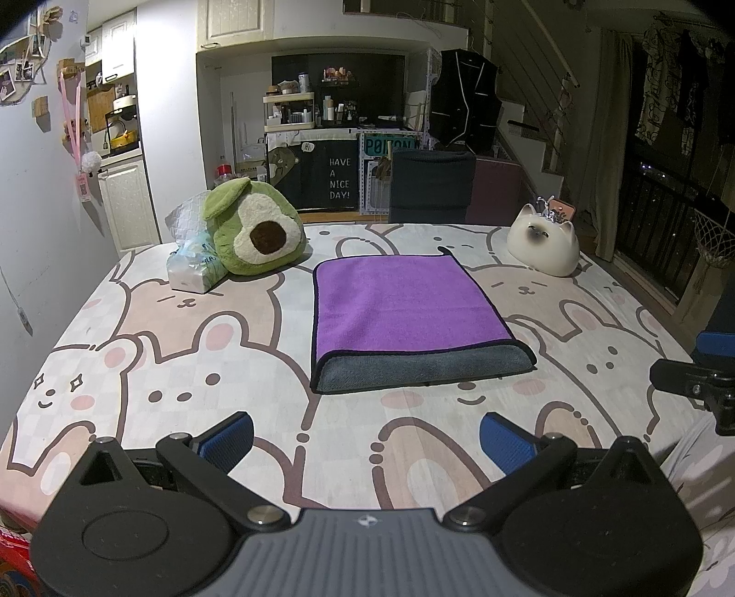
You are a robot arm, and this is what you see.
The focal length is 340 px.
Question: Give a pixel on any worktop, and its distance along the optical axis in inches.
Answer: (137, 367), 16.1 inches

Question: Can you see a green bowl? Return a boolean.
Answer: False

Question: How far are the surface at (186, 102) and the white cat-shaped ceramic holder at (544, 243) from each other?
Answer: 83.4 inches.

